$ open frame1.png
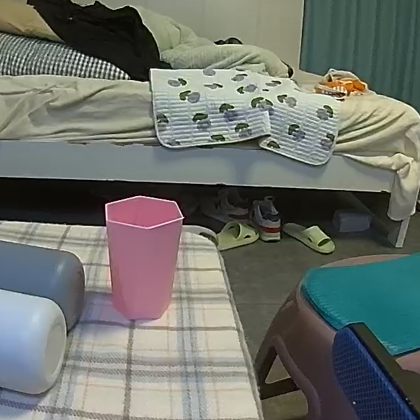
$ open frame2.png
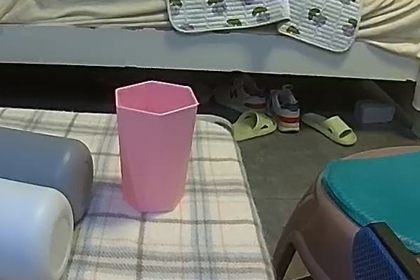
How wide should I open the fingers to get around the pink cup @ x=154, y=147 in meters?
0.056 m
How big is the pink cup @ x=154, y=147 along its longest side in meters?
0.110 m
